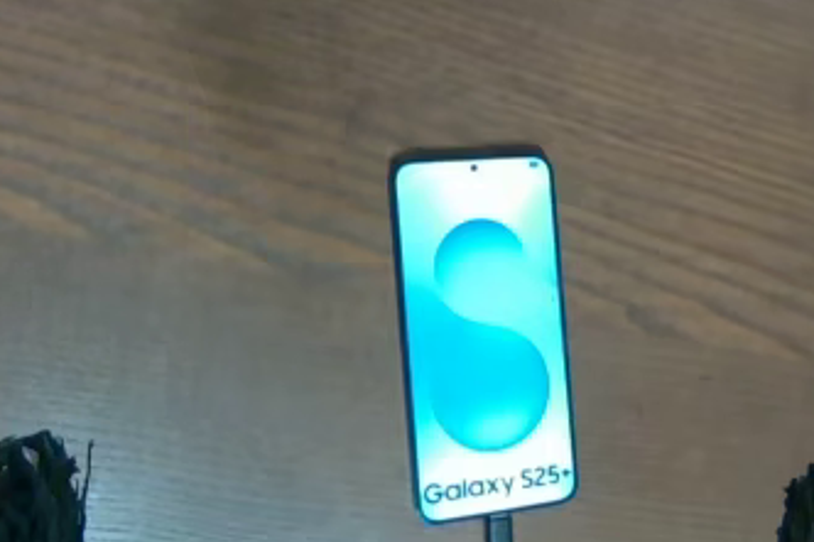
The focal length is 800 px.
Test: the phone seen at column 476, row 236 width greater than 33 mm?
1. No 2. Yes

2. Yes

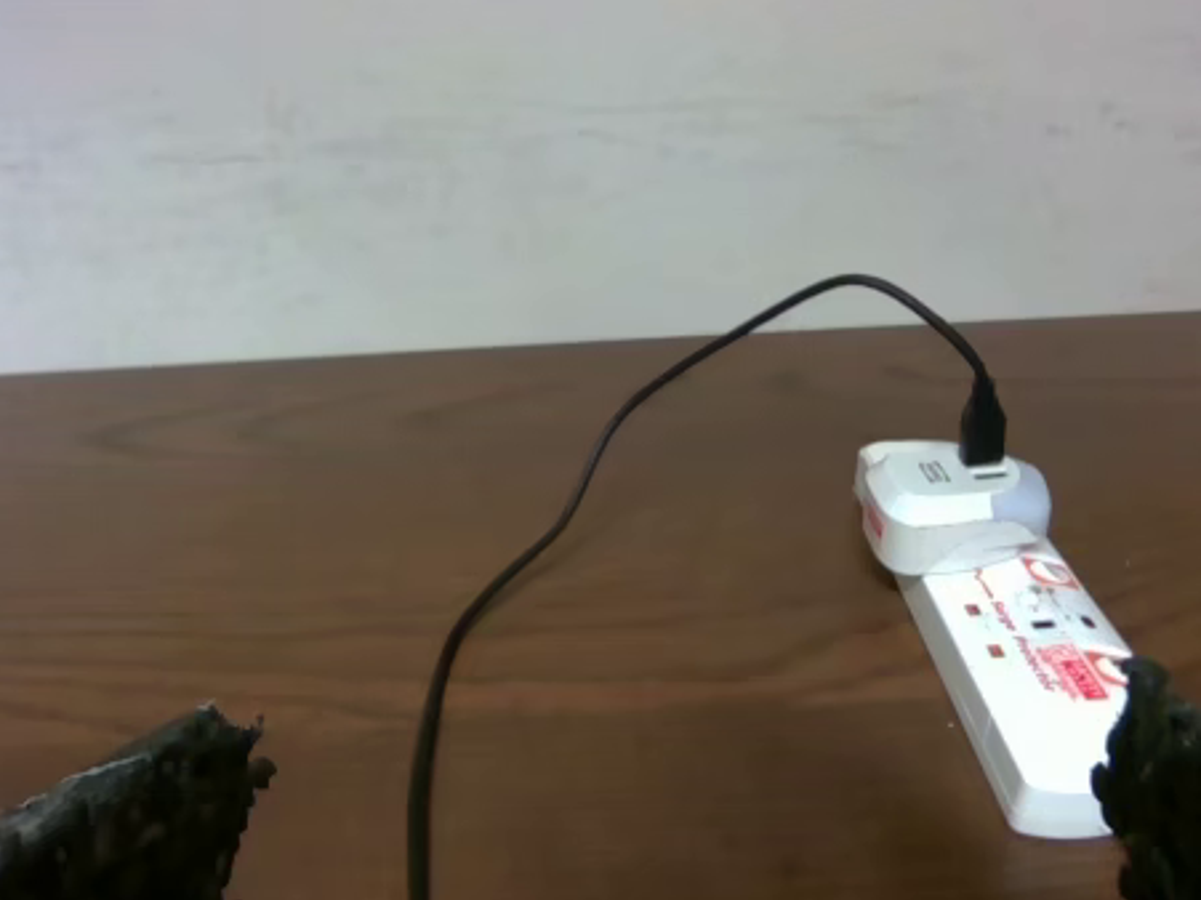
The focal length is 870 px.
Test: the white adapter seen at column 1021, row 637 width greater than 30 mm?
1. Yes 2. No

1. Yes

